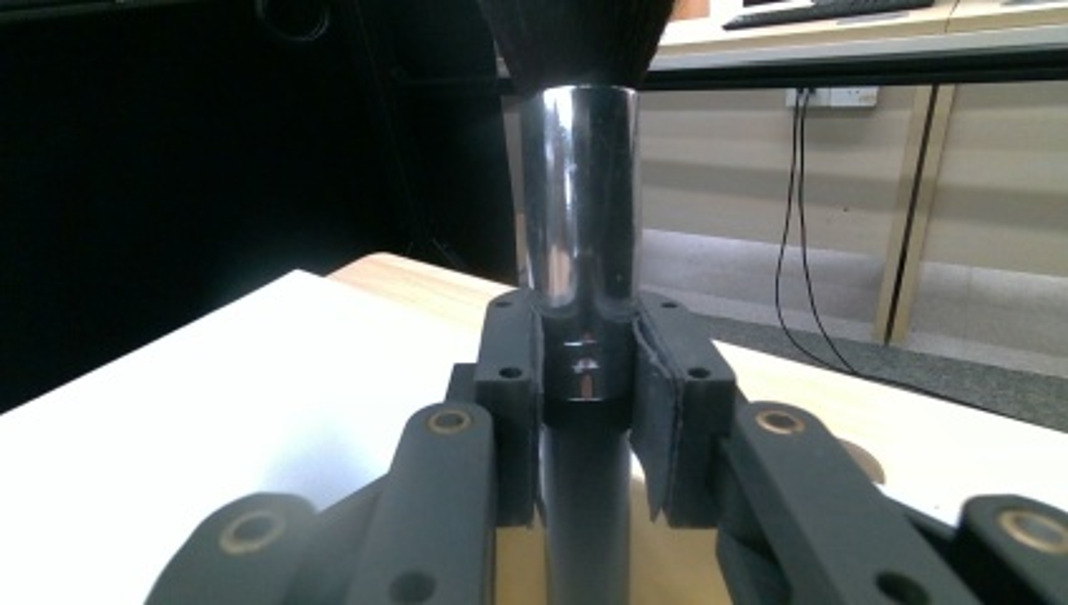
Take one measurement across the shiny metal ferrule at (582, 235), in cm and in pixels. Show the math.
Actual size ≈ 4.8 cm
Edges: (578, 86), (587, 398)
Size in the image = sqrt((587 - 578)^2 + (398 - 86)^2) = 312 px
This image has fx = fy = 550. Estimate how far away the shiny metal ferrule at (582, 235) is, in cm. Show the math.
Distance = focal length * actual size / size in the image = 550 * 4.8 / 312 = 8.5 cm
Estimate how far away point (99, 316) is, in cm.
106.7
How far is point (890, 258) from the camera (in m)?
1.23
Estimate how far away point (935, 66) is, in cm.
73.1
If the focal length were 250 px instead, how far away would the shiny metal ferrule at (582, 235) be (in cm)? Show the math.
Distance = focal length * actual size / size in the image = 250 * 4.8 / 312 = 3.8 cm
